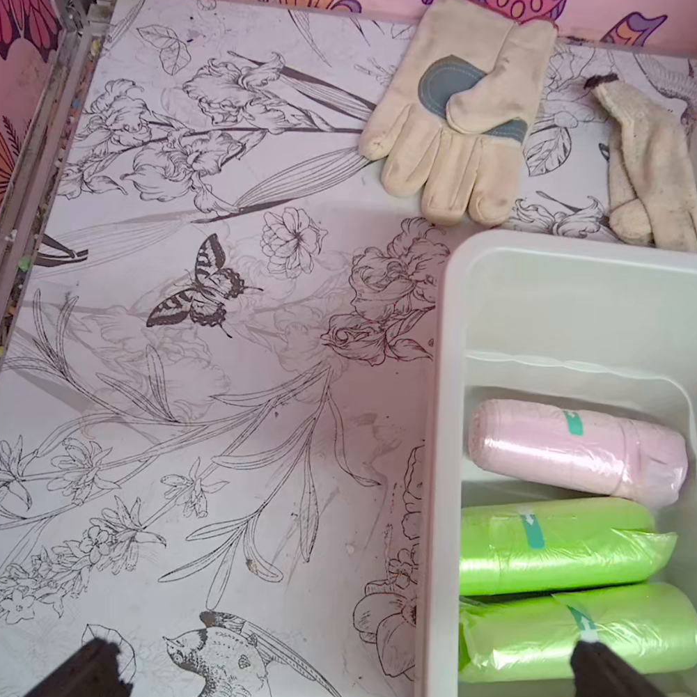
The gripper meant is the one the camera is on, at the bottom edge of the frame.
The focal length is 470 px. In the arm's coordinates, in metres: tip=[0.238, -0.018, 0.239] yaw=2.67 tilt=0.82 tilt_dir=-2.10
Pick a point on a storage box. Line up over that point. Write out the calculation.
Storage box: at (643, 313)
Where the gripper would land: (327, 612)
Gap right in the picture ≈ 0.171 m
Gap up in the picture ≈ 0.148 m
Picture right, in the arm's axes = (cos(yaw), sin(yaw)) = (cos(2.67), sin(2.67)) = (-0.891, 0.454)
Picture up, in the arm's axes = (-sin(yaw), cos(yaw)) = (-0.454, -0.891)
Move = gap right × picture right + gap up × picture up = 0.171 × (-0.891, 0.454) + 0.148 × (-0.454, -0.891) = (-0.220, -0.054) m
New position = tip + move = (0.238, -0.018) + (-0.220, -0.054) = (0.018, -0.072) m
Distance to move = √((-0.220)² + (-0.054)²) = 0.227 m
Lined up already (within 0.02 m)? 0.227 ≥ 0.02, so no
